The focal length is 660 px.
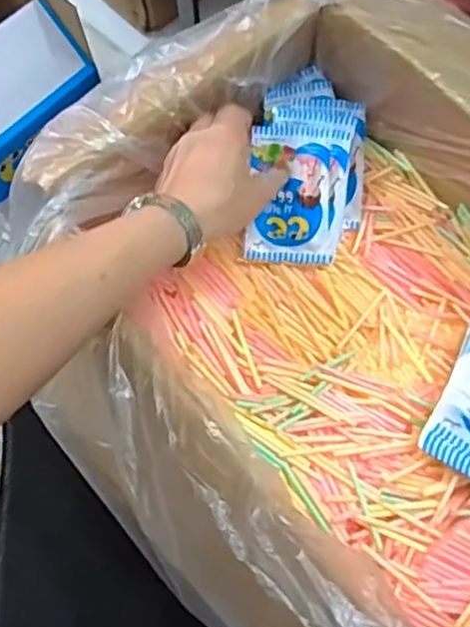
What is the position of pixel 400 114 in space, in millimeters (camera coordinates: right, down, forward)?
(130, -156, 505)

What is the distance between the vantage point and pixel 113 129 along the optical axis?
17.15 inches

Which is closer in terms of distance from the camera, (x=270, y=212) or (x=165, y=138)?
(x=165, y=138)

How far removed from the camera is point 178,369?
1.309ft

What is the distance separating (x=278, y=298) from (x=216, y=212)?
14.4 centimetres

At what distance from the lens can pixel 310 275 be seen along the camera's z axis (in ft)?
1.761

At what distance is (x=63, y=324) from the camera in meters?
0.341

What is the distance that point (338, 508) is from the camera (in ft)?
1.514

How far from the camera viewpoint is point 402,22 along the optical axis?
46.9 centimetres

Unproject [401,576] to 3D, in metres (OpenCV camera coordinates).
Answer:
(0.108, 0.170, 0.450)

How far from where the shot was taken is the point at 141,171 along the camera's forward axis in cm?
47.0

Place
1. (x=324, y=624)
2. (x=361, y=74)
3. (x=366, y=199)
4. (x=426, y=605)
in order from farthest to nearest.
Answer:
(x=366, y=199) > (x=361, y=74) > (x=426, y=605) > (x=324, y=624)

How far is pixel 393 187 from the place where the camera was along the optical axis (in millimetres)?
554

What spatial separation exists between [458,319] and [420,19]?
23.4 cm

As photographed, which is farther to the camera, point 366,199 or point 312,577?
point 366,199

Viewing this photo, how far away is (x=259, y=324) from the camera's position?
1.687 feet

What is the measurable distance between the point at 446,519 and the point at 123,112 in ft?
1.167

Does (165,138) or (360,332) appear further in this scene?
(360,332)

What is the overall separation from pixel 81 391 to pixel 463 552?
10.72 inches

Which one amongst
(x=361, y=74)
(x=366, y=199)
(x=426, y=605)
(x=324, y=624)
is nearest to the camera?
(x=324, y=624)

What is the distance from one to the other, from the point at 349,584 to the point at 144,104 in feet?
1.045

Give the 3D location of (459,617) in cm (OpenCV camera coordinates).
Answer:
(14.5, 19.5, 45.2)

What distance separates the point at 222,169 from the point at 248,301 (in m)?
0.142
